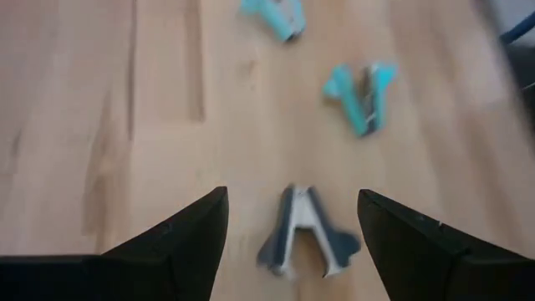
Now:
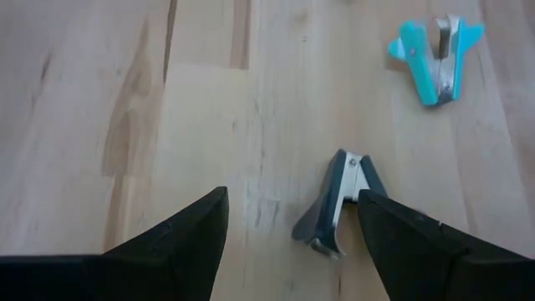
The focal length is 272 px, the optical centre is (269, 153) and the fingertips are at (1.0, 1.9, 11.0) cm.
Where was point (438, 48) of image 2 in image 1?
[364, 86]
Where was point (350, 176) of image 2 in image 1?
[299, 207]
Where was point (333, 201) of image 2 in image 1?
[287, 230]
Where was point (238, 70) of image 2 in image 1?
[197, 123]
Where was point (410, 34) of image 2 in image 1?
[340, 78]
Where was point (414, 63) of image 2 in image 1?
[345, 100]
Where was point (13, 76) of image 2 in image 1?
out of view
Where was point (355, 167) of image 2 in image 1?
[303, 198]
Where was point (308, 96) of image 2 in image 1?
[260, 139]
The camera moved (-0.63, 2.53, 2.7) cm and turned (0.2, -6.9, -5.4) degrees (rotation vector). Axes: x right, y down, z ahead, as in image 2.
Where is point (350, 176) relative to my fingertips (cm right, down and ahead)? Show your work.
Match in image 1: (299, 207)
Lens distortion: small
Without the rotation = (299, 207) rotated by (-0.2, 6.9, 5.4) degrees = (327, 213)
Shift in y = 213 - 176 = 37 px
Pixels from centre = 213 - 153 = 60 px
Depth = (focal length · move down - pixels from centre · move ahead) / shift = (272 · 2.53 - 60 · 2.7) / 37 = (688.16 - 162) / 37 = 526.16 / 37 = 14.2 cm
Right of the camera = (x - centre x) · depth / focal length = (350 - 269) · 14.2 / 272 = 4.2 cm
Down from the camera = (y - centre y) · depth / focal length = (176 - 153) · 14.2 / 272 = 1.2 cm
From the fingertips = (right, down, depth) - fingertips = (4.2, 1.2, 14.2) - (1.0, 1.9, 11.0) = (3.2, -0.7, 3.2) cm
If I closed now, would that point be between the fingertips? no
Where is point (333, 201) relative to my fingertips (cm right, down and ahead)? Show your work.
Match in image 1: (287, 230)
Lens distortion: small
Without the rotation = (287, 230) rotated by (-0.2, 6.9, 5.4) degrees = (313, 235)
Shift in y = 235 - 201 = 34 px
Pixels from centre = 235 - 153 = 82 px
Depth = (focal length · move down - pixels from centre · move ahead) / shift = (272 · 2.53 - 82 · 2.7) / 34 = (688.16 - 221.4) / 34 = 466.76 / 34 = 13.7 cm
Right of the camera = (x - centre x) · depth / focal length = (333 - 269) · 13.7 / 272 = 3.2 cm
Down from the camera = (y - centre y) · depth / focal length = (201 - 153) · 13.7 / 272 = 2.4 cm
From the fingertips = (right, down, depth) - fingertips = (3.2, 2.4, 13.7) - (1.0, 1.9, 11.0) = (2.2, 0.5, 2.7) cm
If I closed now, would that point be between the fingertips? no
